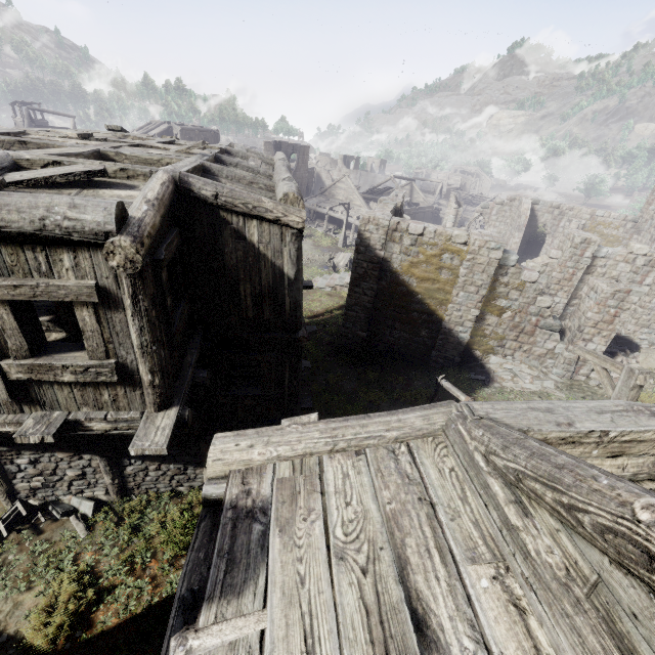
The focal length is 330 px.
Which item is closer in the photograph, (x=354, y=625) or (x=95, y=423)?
(x=354, y=625)

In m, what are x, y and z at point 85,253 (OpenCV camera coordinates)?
(-2.89, -0.88, 3.90)

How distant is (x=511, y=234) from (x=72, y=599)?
1303 inches

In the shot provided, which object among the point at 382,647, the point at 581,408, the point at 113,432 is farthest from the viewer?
the point at 113,432

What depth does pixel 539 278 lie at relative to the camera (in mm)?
18234

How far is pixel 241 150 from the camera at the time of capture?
11.4 metres

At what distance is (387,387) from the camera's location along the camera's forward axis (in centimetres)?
1534

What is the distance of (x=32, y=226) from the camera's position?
3607 mm

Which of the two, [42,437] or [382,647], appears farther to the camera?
[42,437]

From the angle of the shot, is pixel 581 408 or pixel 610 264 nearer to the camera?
pixel 581 408

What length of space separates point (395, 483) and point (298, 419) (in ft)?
4.15

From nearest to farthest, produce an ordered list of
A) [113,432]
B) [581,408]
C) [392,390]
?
1. [581,408]
2. [113,432]
3. [392,390]

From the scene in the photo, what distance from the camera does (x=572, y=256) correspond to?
669 inches

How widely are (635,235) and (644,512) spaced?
36.8 meters

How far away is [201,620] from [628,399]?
27.4ft

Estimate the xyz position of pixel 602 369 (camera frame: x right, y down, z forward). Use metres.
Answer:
(6.07, 0.94, 7.23)

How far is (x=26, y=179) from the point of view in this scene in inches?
182

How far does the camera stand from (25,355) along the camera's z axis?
4.36 m

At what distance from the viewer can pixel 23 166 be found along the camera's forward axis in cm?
509

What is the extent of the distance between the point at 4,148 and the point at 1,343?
213 inches

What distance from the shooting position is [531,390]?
46.9 feet

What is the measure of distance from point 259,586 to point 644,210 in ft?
126

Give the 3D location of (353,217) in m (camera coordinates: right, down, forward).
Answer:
(2.93, -12.37, 36.81)
